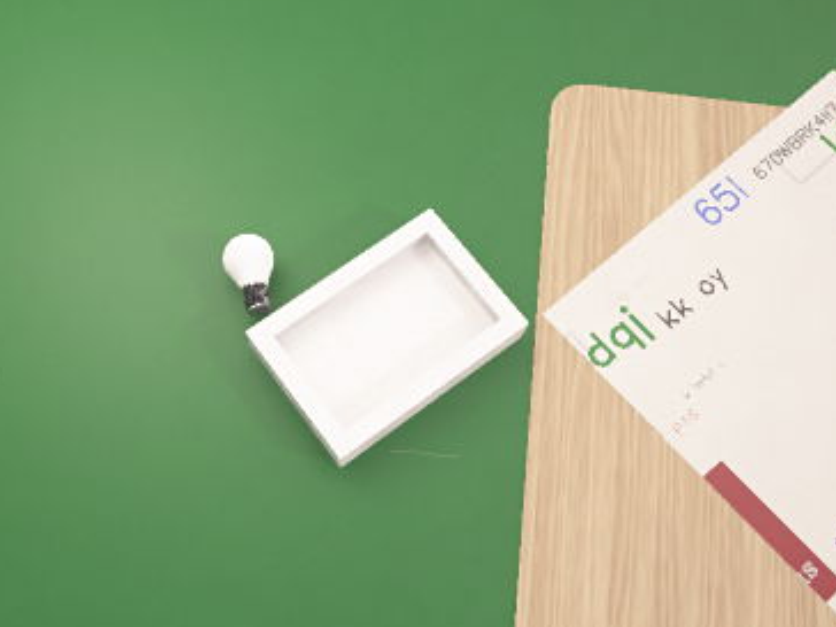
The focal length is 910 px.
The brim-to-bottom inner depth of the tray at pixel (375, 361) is 0.9 cm.
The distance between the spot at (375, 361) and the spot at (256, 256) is 7.2 cm.
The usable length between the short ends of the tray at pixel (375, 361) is 8.6 cm.
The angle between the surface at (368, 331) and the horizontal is 0 deg.
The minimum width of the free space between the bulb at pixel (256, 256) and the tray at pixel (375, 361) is 0.5 cm.
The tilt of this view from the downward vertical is 22 deg.
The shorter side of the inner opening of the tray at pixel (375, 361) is 5.3 cm.
